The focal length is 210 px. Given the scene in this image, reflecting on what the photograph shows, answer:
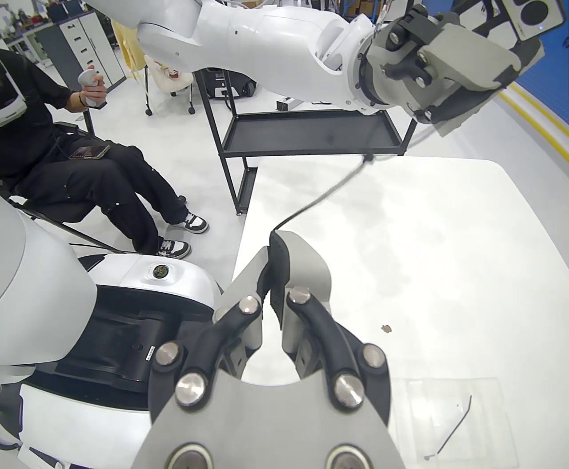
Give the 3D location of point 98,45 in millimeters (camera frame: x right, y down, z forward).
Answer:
(-1875, -2049, 2071)

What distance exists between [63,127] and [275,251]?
1.257 metres

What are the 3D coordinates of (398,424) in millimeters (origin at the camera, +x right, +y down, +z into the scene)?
(145, 219, 242)

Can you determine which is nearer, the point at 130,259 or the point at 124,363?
the point at 124,363

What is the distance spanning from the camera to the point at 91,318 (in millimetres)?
622

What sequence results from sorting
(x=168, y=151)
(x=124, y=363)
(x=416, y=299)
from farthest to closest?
(x=168, y=151) → (x=124, y=363) → (x=416, y=299)

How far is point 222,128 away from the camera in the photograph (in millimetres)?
1570

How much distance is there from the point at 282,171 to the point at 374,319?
360mm

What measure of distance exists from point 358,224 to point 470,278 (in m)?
0.195

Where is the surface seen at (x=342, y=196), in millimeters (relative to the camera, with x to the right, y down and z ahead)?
(139, -82, 450)

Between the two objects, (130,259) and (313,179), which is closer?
(313,179)

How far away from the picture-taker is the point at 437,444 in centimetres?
22.6

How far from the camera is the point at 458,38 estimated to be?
0.095 metres

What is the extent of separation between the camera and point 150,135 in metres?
1.640

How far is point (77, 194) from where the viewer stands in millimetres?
738

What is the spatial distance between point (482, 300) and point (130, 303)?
81.9 cm

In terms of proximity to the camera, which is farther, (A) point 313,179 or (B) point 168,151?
(B) point 168,151

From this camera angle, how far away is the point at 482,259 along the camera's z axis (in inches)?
13.60

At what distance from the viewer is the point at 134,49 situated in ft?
4.729

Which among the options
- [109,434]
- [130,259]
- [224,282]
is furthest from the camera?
[224,282]

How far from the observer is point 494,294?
313 millimetres

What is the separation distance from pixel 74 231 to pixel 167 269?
0.560 meters

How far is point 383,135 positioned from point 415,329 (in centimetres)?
78.5
